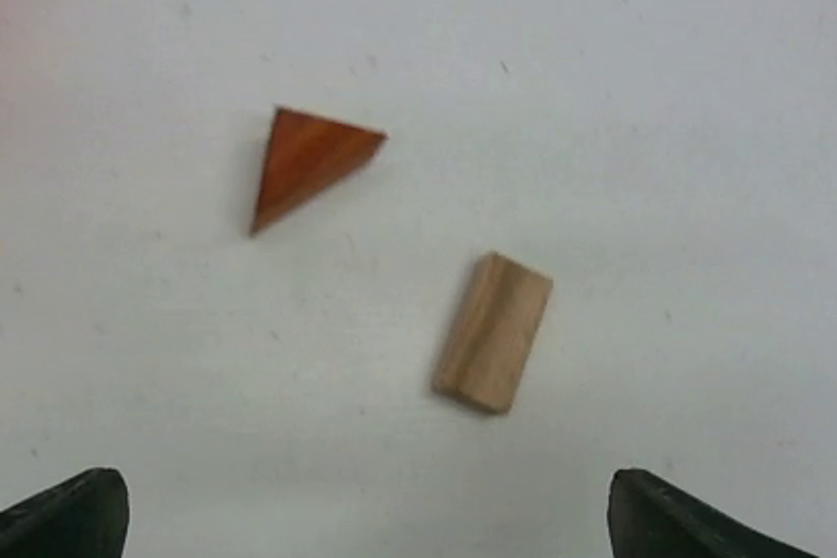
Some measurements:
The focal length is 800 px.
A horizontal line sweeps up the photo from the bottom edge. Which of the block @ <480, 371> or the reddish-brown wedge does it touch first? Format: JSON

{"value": "the block"}

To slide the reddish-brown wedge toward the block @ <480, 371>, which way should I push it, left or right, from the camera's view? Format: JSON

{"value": "right"}

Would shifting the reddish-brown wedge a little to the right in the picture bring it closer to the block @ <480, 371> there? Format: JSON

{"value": "yes"}

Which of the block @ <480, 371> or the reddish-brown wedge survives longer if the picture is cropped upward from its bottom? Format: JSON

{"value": "the reddish-brown wedge"}

